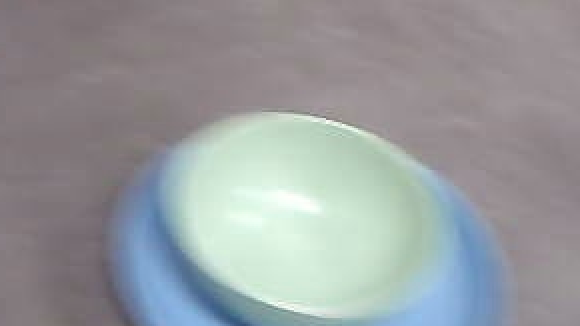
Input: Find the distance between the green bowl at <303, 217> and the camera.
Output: about 52.2 cm
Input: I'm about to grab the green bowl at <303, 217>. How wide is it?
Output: about 13.3 cm
